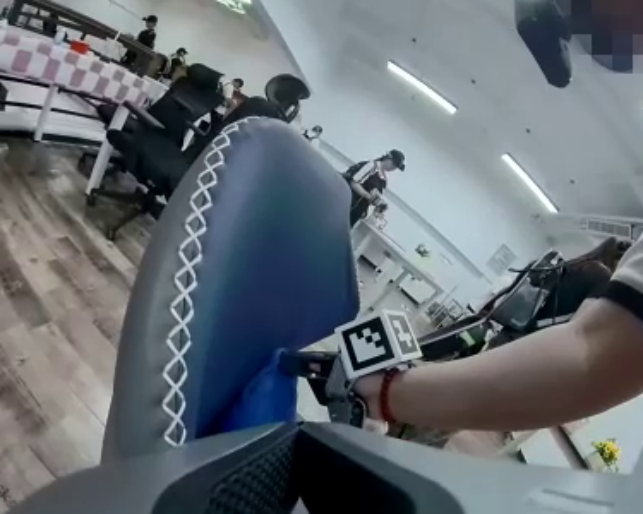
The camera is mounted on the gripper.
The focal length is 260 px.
depth from camera for the spot at pixel (417,163) -> 4.87 meters
the spot at pixel (76,203) further from lens than the spot at pixel (439,105)
(yes/no) -> no
What's the depth of the spot at pixel (381,108) in this frame? -> 4.75 meters
Figure out whether the spot at pixel (489,136) or the spot at pixel (60,237) is nearer the camera. -> the spot at pixel (60,237)
Depth estimate for the spot at pixel (412,225), please. -> 5.14 meters
